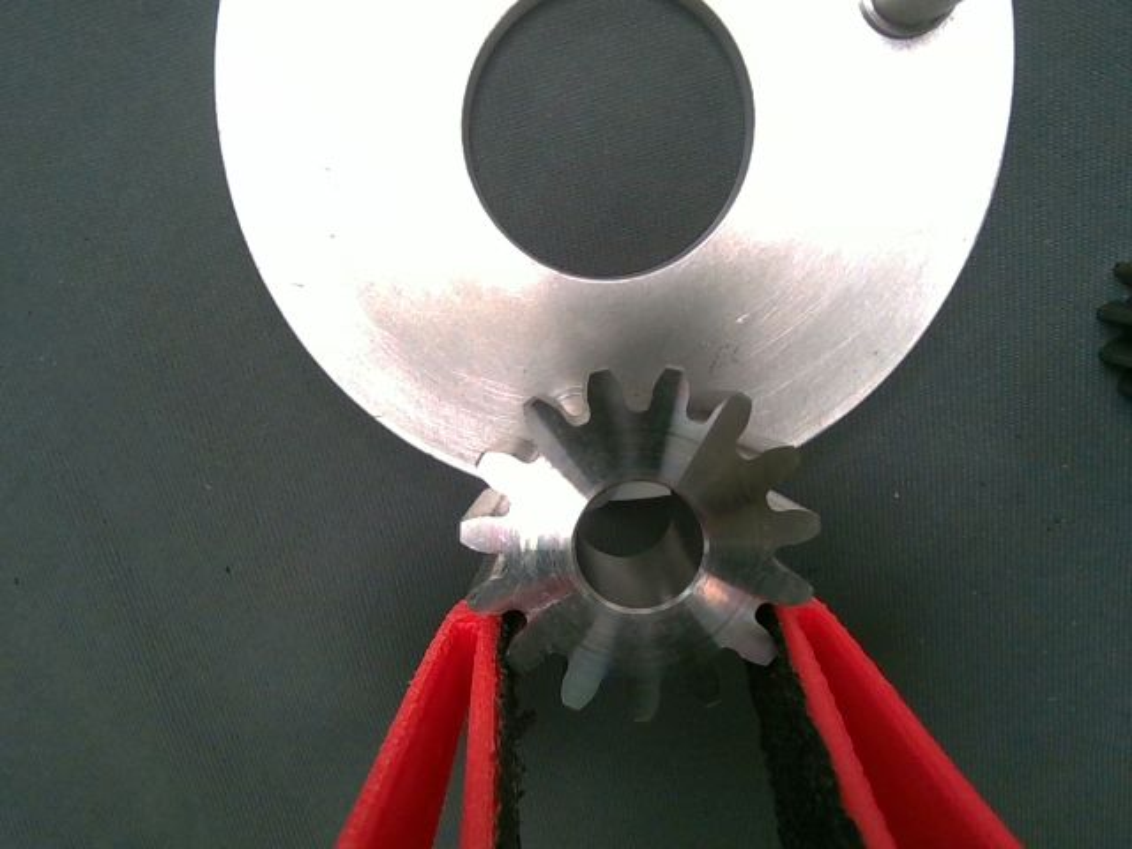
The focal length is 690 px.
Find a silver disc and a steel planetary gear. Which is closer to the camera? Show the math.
Silver disc: pixel (839, 246), depth ≈ 12.1 cm
Steel planetary gear: pixel (634, 609), depth ≈ 7.9 cm
Compare the depths: 7.9 < 12.1
Closer: steel planetary gear
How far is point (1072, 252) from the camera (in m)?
0.128
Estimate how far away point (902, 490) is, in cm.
14.2
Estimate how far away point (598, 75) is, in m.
0.121
